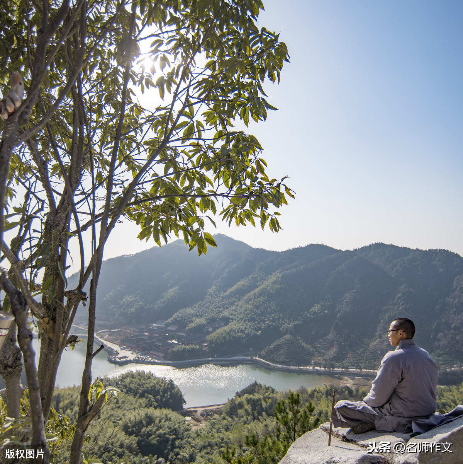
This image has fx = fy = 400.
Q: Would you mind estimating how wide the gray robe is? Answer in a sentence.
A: Measured across, the gray robe comes to 0.65 m.
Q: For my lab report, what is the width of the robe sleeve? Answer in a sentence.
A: The robe sleeve has a width of 0.16 m.
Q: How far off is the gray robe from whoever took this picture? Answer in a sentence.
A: From the look of it, the gray robe is 2.95 m from the camera.
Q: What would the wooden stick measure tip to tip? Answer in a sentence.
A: In the real world, the longest dimension of the wooden stick is about 0.42 m.
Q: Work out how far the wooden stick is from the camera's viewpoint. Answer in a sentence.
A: The picture puts the wooden stick at a depth of 3.00 m.
